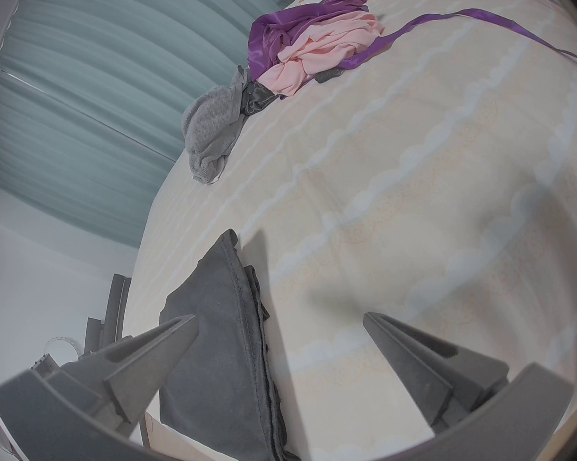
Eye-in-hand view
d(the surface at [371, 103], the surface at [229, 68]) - 1.462 metres
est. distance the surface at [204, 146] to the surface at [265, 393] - 0.406 metres
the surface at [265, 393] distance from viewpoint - 0.113 metres
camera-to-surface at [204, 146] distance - 0.334 metres
